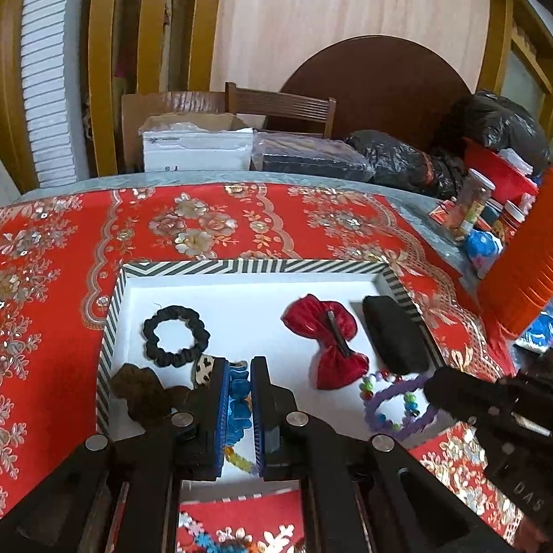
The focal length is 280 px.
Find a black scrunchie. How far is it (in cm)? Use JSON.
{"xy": [164, 358], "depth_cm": 23.7}
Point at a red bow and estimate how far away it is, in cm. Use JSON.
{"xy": [312, 317], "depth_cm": 28.3}
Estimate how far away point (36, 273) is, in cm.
30.1
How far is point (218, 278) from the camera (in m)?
0.309
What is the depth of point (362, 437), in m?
0.211
